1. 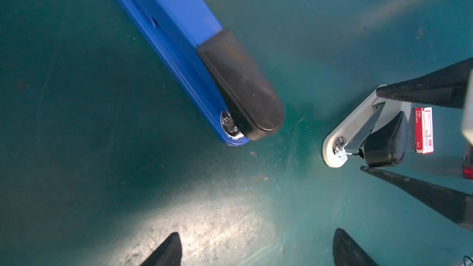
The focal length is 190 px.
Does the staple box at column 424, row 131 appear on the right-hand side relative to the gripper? Yes
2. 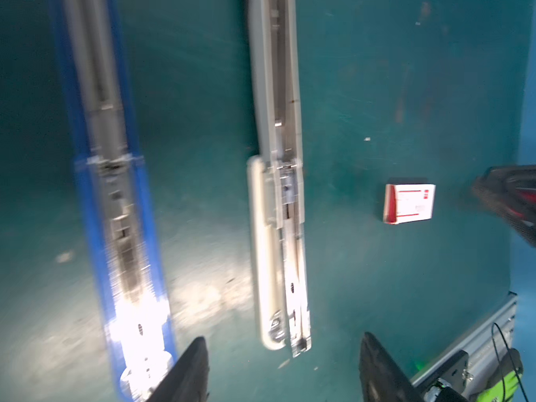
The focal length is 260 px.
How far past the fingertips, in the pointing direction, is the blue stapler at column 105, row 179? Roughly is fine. The forward distance from the fingertips along the gripper's pointing direction to the blue stapler at column 105, row 179 is 72mm.
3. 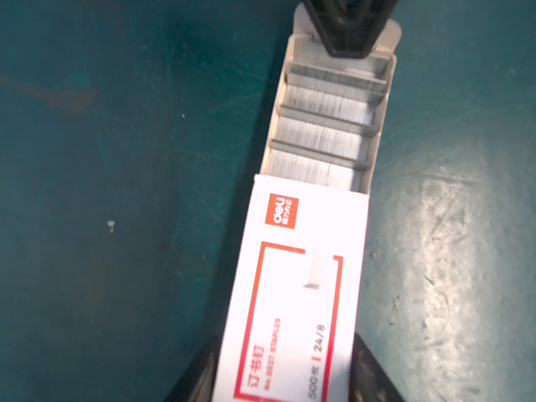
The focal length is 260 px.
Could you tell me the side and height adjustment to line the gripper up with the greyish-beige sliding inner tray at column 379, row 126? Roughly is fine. Centering the claw on the greyish-beige sliding inner tray at column 379, row 126 means moving it 36mm right and 66mm up.
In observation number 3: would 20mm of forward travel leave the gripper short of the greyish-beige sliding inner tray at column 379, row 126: Yes
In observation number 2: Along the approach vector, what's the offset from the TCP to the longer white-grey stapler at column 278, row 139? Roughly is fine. The gripper's remaining advance to be level with the longer white-grey stapler at column 278, row 139 is 113mm.
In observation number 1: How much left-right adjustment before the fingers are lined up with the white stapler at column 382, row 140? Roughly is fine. The left-right offset of the white stapler at column 382, row 140 with respect to the end effector is 116mm right.
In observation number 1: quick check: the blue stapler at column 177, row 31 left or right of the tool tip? To bring the tool in line with the blue stapler at column 177, row 31, nudge it left.
